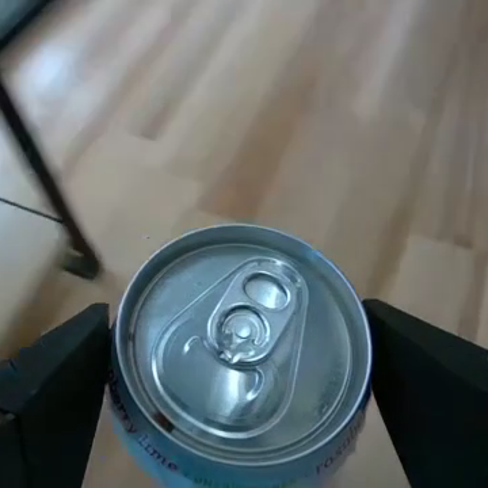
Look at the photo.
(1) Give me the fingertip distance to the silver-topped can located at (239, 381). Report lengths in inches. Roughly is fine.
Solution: Approximately 1 inch
